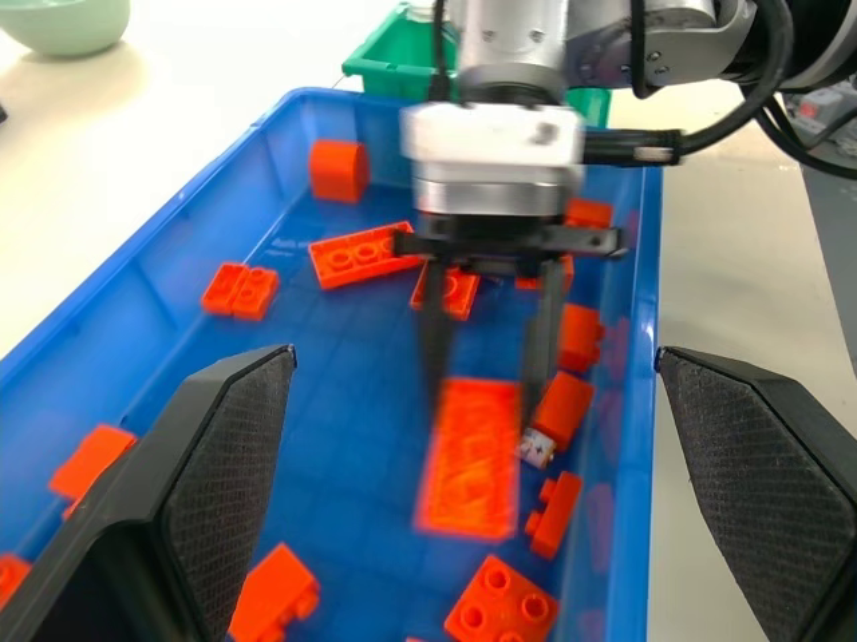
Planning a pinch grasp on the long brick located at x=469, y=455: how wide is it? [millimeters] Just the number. 36
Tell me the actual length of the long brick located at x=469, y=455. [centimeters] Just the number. 6.7
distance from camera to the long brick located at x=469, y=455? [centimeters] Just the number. 21.8
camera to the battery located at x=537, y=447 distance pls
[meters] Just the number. 0.219
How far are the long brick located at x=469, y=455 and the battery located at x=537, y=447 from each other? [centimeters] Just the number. 2.9
